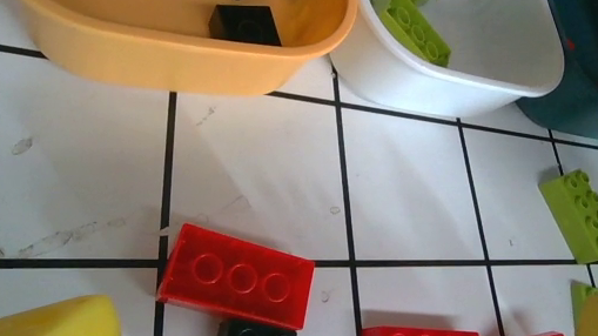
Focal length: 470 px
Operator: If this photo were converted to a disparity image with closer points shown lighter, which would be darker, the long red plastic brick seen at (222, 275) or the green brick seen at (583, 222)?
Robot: The green brick.
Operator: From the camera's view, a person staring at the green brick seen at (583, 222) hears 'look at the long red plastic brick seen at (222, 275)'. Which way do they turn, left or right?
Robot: Left.
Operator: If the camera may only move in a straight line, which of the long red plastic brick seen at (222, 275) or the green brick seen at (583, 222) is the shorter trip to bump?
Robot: The long red plastic brick.
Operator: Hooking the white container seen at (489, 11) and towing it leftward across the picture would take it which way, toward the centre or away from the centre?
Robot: Toward the centre.
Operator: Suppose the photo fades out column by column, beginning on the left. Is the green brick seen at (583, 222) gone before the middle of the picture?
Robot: No.
